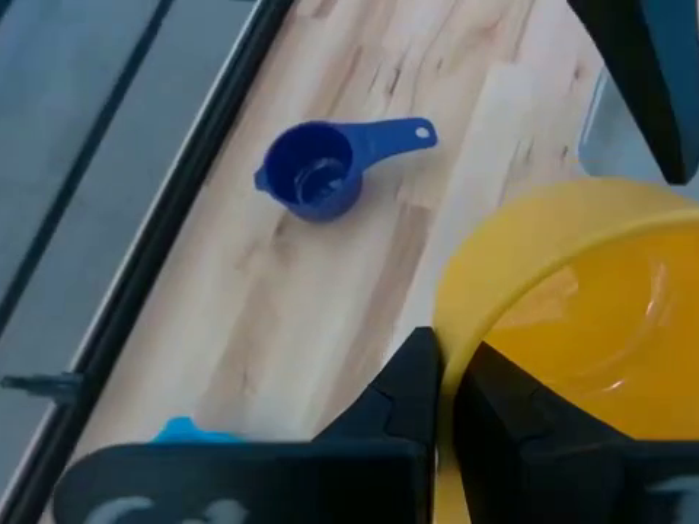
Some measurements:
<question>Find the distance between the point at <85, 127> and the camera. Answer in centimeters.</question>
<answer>185.7 cm</answer>
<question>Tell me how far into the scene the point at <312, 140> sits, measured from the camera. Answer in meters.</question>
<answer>0.390 m</answer>
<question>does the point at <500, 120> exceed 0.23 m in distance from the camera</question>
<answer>yep</answer>
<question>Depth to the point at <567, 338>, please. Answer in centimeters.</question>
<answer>13.4 cm</answer>
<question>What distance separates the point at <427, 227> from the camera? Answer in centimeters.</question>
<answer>37.9 cm</answer>
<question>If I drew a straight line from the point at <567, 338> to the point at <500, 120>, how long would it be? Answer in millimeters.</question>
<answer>299 mm</answer>
